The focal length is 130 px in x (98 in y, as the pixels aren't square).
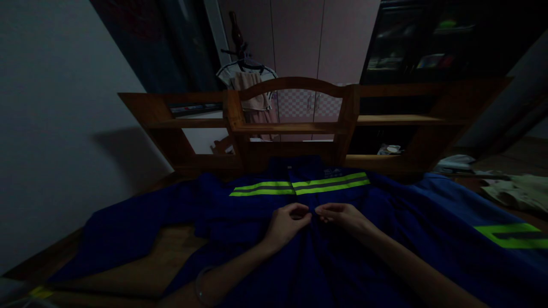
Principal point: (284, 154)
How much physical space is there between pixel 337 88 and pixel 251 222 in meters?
0.548

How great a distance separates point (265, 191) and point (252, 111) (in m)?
1.164

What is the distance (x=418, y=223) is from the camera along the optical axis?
0.948 feet

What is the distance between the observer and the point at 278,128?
42.8 cm

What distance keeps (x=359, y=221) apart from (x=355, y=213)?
0.104 feet

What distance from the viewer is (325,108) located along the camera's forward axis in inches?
58.02

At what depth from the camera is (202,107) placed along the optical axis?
1065 mm

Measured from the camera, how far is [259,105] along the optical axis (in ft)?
4.043

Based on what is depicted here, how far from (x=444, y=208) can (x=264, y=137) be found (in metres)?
1.349

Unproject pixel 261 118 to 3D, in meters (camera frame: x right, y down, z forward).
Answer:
(-0.239, -0.493, 1.365)

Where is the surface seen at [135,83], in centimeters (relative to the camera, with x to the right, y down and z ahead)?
(-60.5, -38.2, 53.8)

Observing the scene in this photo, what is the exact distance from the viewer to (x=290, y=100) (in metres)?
1.449

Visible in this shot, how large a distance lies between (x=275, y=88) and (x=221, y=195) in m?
0.484

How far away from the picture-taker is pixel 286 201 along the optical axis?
1.272ft

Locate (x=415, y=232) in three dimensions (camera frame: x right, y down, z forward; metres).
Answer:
(0.272, 0.214, 0.274)

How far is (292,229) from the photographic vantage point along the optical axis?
26.9 centimetres

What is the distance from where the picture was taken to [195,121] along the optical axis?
49.5 centimetres
